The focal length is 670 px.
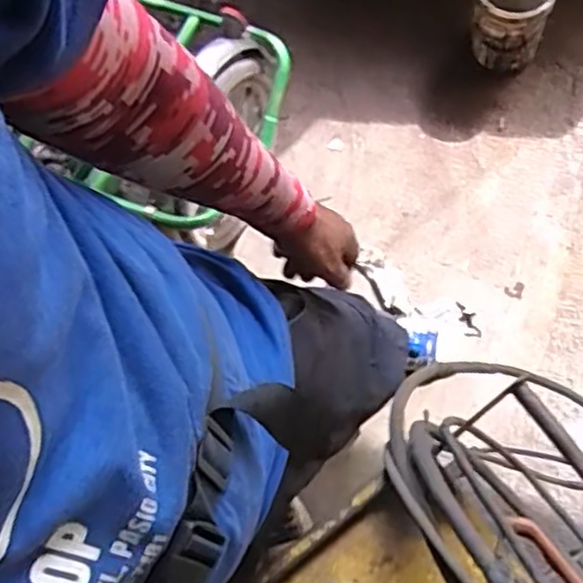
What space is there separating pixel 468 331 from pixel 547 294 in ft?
0.632

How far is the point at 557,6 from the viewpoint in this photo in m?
1.489

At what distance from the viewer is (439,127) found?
4.899 feet

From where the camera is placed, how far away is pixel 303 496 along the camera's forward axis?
130.6cm

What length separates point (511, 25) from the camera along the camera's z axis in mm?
1340

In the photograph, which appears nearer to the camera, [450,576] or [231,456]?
[231,456]

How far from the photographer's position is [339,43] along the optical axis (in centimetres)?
159.9

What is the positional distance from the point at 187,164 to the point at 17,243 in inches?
8.88

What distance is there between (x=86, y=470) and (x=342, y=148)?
4.397ft

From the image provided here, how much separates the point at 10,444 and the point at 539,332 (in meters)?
1.241

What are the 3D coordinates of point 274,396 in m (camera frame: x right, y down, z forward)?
(-0.006, 0.061, 0.406)

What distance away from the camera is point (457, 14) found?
140.8 cm

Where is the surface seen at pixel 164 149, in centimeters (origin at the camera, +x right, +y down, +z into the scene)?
(-7.1, -8.6, 42.3)

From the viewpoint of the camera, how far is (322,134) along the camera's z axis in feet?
5.148

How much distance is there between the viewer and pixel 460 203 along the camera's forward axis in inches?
56.41

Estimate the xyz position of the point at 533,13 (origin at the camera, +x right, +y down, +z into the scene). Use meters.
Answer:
(0.511, -0.589, 1.309)

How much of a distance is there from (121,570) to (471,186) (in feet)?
4.212

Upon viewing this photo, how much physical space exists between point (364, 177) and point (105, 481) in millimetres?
1288

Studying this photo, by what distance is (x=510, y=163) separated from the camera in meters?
1.445
